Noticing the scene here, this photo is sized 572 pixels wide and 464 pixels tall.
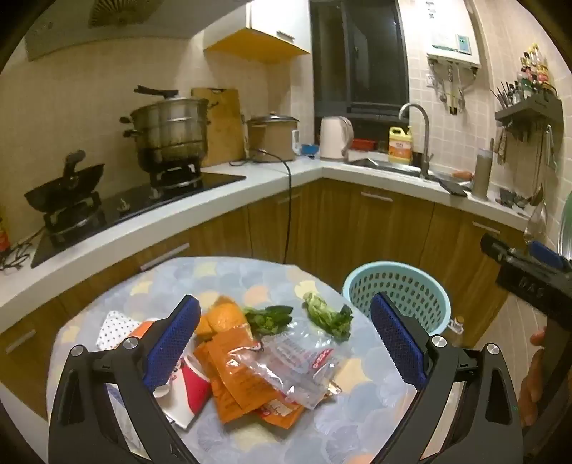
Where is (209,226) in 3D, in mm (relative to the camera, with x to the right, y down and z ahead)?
(-208, -28, 572)

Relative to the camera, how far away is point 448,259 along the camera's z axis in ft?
2.430

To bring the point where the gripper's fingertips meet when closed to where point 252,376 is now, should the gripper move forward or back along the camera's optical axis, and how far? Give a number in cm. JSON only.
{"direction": "forward", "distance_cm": 6.0}

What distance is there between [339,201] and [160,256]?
780mm

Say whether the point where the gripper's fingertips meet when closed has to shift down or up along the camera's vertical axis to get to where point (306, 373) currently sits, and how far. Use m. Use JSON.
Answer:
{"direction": "down", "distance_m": 0.119}

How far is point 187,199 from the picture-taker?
0.555 m

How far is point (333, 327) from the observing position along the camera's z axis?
1.000 ft

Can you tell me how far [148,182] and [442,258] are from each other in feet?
4.457

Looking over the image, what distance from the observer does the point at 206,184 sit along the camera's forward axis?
2.182 ft

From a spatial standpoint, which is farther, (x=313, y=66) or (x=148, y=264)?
(x=313, y=66)

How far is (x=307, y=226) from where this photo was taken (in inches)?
40.04

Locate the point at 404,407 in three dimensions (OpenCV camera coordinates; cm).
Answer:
(15.2, 22.0, 18.7)

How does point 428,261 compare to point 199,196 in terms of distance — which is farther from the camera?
point 428,261

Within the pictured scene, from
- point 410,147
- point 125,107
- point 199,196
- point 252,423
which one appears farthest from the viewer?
point 410,147

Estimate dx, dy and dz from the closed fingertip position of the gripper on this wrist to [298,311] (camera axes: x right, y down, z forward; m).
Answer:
(0.021, 0.091, 0.225)

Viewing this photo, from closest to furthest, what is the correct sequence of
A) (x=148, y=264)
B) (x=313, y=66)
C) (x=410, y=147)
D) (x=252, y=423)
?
(x=252, y=423)
(x=148, y=264)
(x=410, y=147)
(x=313, y=66)

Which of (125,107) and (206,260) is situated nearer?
(206,260)

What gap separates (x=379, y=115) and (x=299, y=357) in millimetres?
1472

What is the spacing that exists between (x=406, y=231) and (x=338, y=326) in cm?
69.6

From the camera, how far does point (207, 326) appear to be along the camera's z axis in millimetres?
259

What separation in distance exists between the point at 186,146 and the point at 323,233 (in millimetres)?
762

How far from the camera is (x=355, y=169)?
910mm

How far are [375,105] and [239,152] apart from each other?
95.0cm

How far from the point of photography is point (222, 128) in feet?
3.544

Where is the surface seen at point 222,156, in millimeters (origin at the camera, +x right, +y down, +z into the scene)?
(-353, -441, 1124)

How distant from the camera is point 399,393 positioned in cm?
20.8

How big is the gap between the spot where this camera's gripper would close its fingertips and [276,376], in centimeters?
11.6
